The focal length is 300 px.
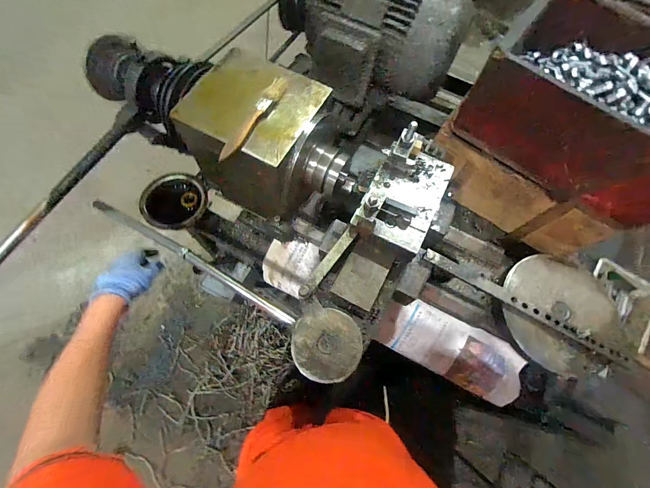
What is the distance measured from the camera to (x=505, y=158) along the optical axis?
55.0 cm

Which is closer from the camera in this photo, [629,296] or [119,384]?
[629,296]

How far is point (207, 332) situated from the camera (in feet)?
4.186

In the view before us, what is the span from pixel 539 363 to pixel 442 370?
161 mm

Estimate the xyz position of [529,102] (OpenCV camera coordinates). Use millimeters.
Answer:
(310, -215, 456)

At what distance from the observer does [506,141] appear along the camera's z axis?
52.7 cm

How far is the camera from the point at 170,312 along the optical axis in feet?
4.350

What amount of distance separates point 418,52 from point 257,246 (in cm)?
50.4

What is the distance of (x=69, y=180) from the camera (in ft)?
1.533

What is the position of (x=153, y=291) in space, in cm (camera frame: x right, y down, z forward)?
(-75.4, 20.8, 132.4)

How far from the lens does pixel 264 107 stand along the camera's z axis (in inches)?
16.13

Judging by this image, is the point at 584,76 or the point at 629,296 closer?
the point at 584,76

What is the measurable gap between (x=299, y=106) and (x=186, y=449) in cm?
127.5

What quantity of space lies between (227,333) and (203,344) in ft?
0.349

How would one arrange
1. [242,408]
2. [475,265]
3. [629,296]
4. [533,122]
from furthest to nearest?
[242,408] > [629,296] > [475,265] > [533,122]

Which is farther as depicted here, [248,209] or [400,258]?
[248,209]

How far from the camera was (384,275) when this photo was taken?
476mm

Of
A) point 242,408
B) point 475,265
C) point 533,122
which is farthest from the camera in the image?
point 242,408

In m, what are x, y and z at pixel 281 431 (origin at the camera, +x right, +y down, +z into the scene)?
(-0.073, 0.317, 0.509)

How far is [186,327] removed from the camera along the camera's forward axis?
4.175 ft

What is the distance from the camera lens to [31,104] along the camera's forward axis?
1.760 ft

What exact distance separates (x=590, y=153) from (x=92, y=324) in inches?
30.82

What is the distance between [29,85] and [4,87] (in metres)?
0.059
